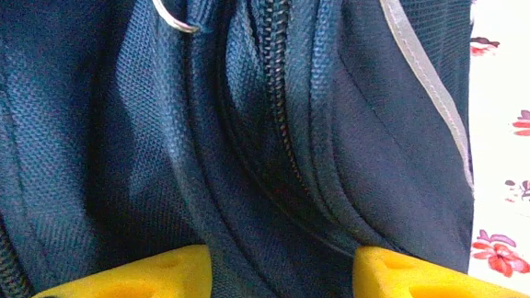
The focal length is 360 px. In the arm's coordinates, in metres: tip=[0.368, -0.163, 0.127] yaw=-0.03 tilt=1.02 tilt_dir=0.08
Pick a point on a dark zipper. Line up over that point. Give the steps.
Dark zipper: pixel (8, 275)
Going straight down, the gripper lands at: (282, 240)
Gap right in the image ≈ -0.046 m
Gap up in the image ≈ 0.003 m
Image right, in the arm's axes = (cos(yaw), sin(yaw)) = (cos(-0.03), sin(-0.03)) = (1.000, -0.030)
Image up, in the arm's axes = (-sin(yaw), cos(yaw)) = (0.030, 1.000)
Move = gap right · image right + gap up · image up = -0.046 · (1.000, -0.030) + 0.003 · (0.030, 1.000) = (-0.046, 0.004) m
New position = tip + move = (0.368, -0.163) + (-0.046, 0.004) = (0.322, -0.159) m
Distance to move = √((-0.046)² + 0.004²) = 0.046 m
Lined up before moving (within 0.02 m)? 0.046 ≥ 0.02, so no
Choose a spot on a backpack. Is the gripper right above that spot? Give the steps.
Backpack: pixel (284, 131)
Going straight down, the gripper lands at: (282, 240)
Gap right in the image ≈ -0.002 m
Gap up in the image ≈ 0.033 m
Image right, in the arm's axes = (cos(yaw), sin(yaw)) = (cos(-0.03), sin(-0.03)) = (1.000, -0.030)
Image up, in the arm's axes = (-sin(yaw), cos(yaw)) = (0.030, 1.000)
Move = gap right · image right + gap up · image up = -0.002 · (1.000, -0.030) + 0.033 · (0.030, 1.000) = (-0.001, 0.033) m
New position = tip + move = (0.368, -0.163) + (-0.001, 0.033) = (0.367, -0.130) m
Distance to move = √((-0.001)² + 0.033²) = 0.033 m
Lined up (within 0.02 m)? 0.033 ≥ 0.02, so no
